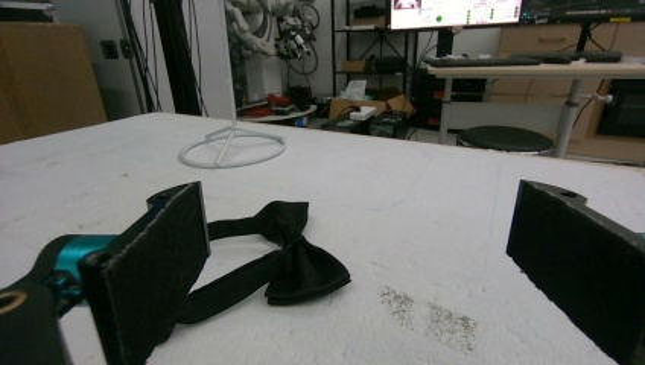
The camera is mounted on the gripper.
pixel 244,108 observed depth (m): 3.08
camera distance difference pixel 256,70 vs pixel 466,304 (m): 3.04
farthest of pixel 554,131 and pixel 75,213: pixel 554,131
distance from pixel 466,304 to pixel 244,108 (m): 3.10
closer: pixel 431,128 or pixel 511,31: pixel 511,31
